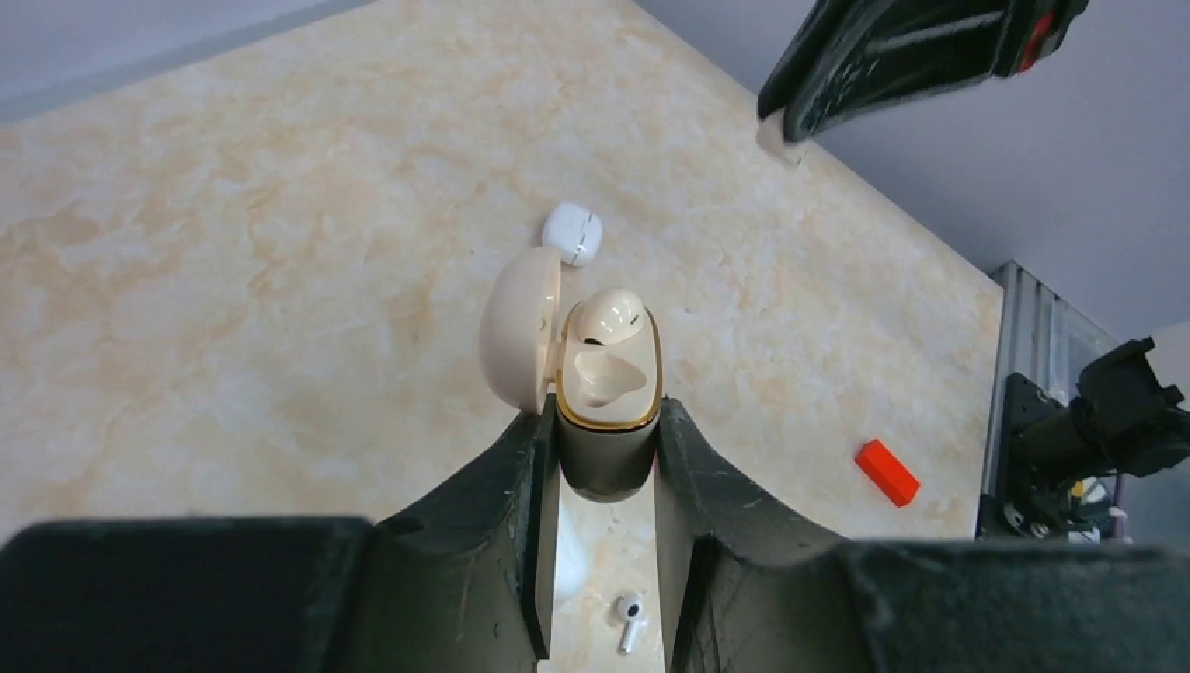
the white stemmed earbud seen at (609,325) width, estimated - 15 millimeters
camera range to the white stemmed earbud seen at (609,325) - 135 millimeters
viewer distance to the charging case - 128 millimeters
